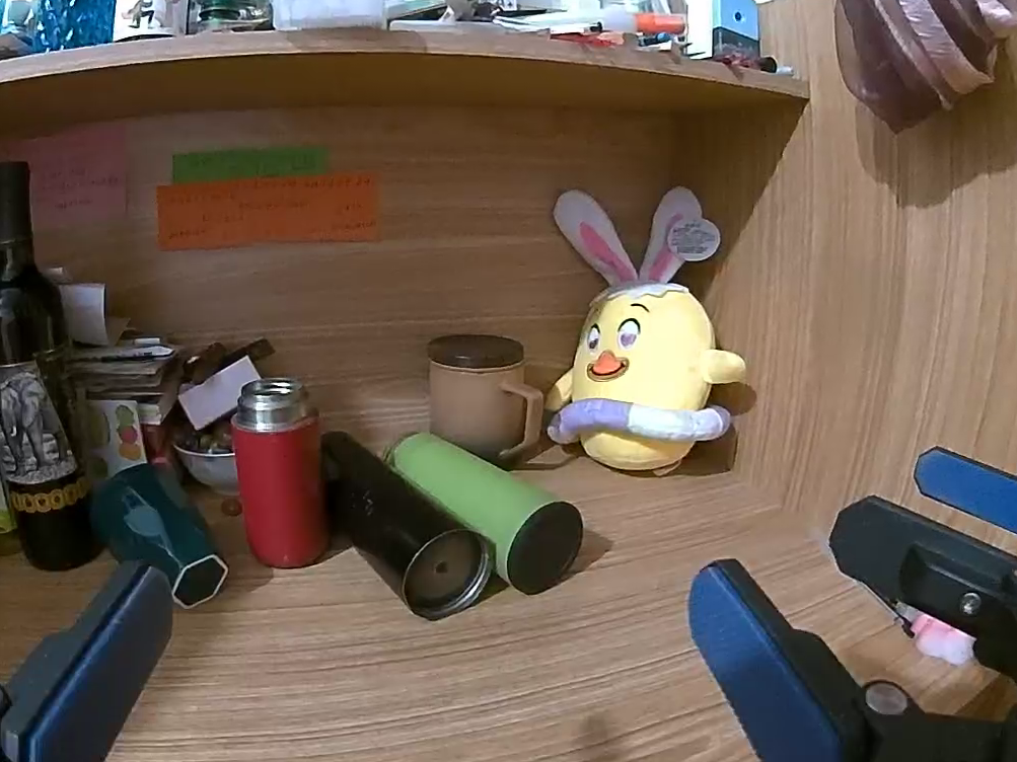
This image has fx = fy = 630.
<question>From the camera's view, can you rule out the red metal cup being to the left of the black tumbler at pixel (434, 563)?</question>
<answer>no</answer>
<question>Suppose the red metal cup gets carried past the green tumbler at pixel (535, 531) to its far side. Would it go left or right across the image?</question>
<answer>right</answer>
